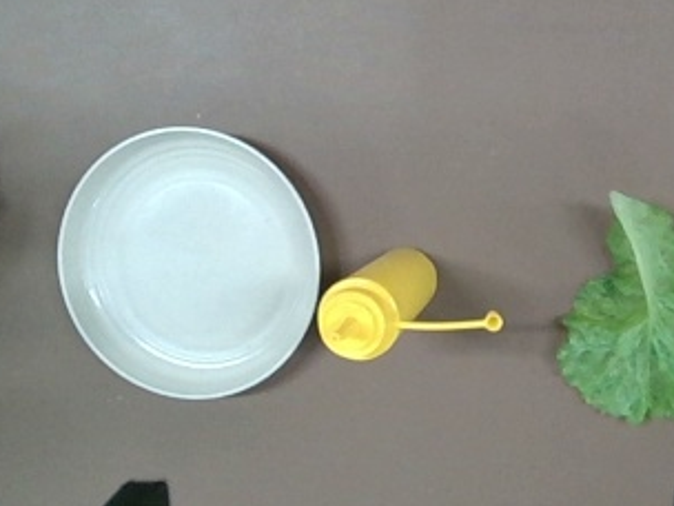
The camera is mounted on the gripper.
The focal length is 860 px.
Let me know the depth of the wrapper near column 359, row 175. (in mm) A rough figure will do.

Wrapper not found

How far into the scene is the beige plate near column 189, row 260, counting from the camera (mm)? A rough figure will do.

667 millimeters

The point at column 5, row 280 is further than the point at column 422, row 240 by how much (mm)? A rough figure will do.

95 millimeters

